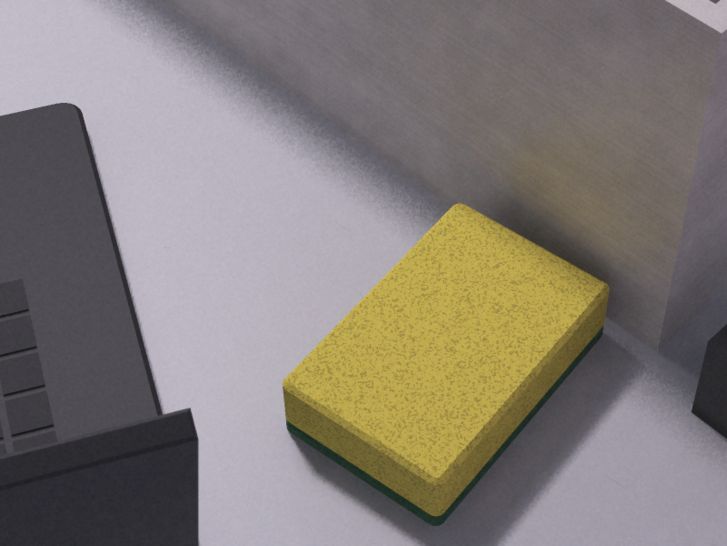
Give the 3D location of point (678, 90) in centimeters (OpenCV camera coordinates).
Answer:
(10.5, -6.1, 55.2)

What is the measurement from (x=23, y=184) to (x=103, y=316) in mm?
81

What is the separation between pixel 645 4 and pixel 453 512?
7.79 inches

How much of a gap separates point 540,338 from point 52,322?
0.628ft

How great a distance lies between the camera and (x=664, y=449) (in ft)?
2.051

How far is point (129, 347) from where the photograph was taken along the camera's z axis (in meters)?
0.645

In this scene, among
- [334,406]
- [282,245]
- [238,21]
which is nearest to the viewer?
[334,406]

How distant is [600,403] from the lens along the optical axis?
63.9 cm

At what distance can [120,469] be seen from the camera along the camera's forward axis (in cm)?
40.1

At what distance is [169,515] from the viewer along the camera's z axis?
49.5cm

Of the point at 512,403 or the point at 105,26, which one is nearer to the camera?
the point at 512,403

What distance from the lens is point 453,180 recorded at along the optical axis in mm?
690

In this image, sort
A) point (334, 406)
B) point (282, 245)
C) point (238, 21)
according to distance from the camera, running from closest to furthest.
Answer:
point (334, 406), point (282, 245), point (238, 21)

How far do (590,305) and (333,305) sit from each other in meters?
0.106

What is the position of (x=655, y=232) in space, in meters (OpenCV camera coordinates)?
(0.107, -0.015, 0.608)

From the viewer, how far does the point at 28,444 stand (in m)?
0.617

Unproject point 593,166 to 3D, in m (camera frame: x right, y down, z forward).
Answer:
(0.085, -0.039, 0.612)

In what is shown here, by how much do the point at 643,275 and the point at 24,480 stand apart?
1.016 feet

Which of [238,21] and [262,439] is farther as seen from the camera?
[238,21]

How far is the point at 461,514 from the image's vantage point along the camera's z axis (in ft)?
2.000

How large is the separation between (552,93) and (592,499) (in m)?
0.150

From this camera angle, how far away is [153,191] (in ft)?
2.335
